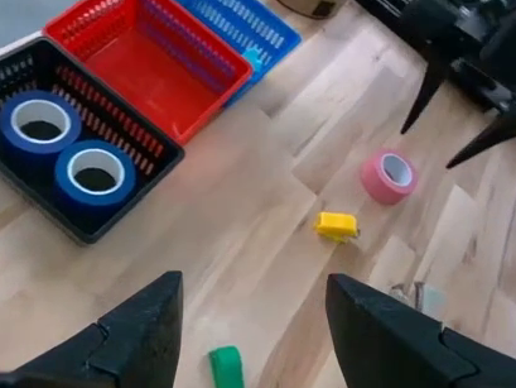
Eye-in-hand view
1. Cropping away the upper part of the picture bit by bit, which of the blue tape roll at pixel column 92, row 153 or the green block at pixel column 223, row 357 is the last to remain?
(a) the blue tape roll (b) the green block
b
2. Which way in the image should the green block at pixel column 223, row 357 be dragged so it ends up nearer the blue tape roll at pixel column 92, row 153, right or left?
(a) right (b) left
b
3. Which side of the blue tape roll at pixel column 92, row 153 would you tap to send it away from the middle of the picture, right or left?
(a) left (b) right
b
4. Suppose the green block at pixel column 223, row 357 is to be moved into the pink tape roll at pixel column 389, row 178's column of the photo. Is the needed shift toward the left?
(a) yes (b) no
b
5. If the green block at pixel column 223, row 357 and the pink tape roll at pixel column 389, row 178 were lined up directly in front of the lens without changing how far each is from it, which would be at least partly hidden, the green block at pixel column 223, row 357 or the pink tape roll at pixel column 389, row 178?
(a) the green block (b) the pink tape roll
b
